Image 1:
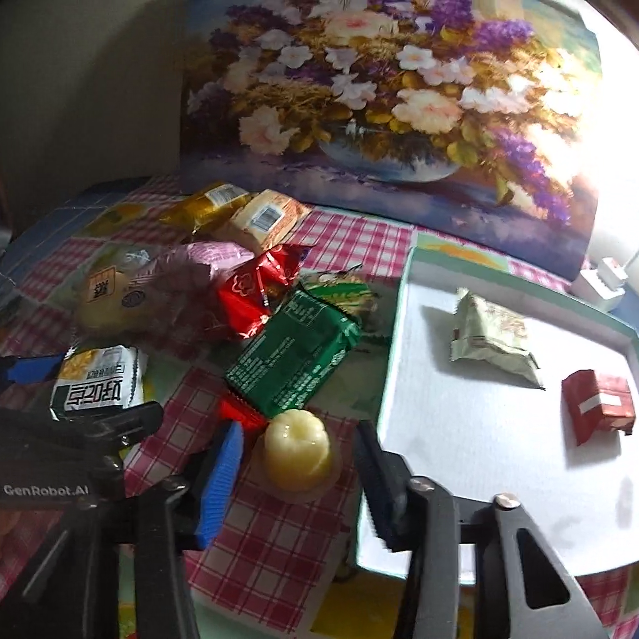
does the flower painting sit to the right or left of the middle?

right

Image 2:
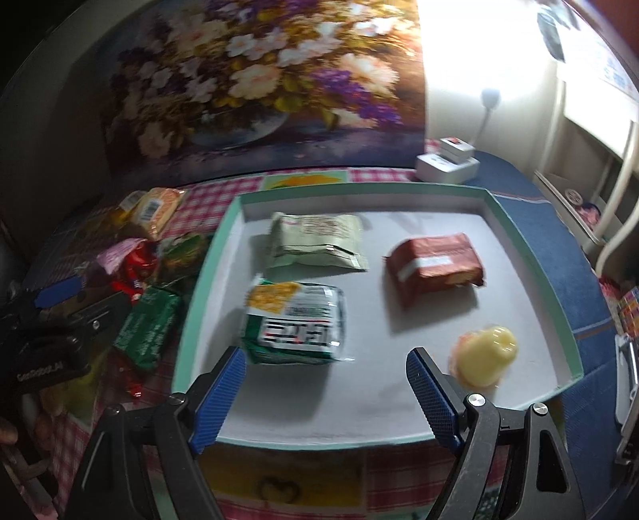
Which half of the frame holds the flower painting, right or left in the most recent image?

left

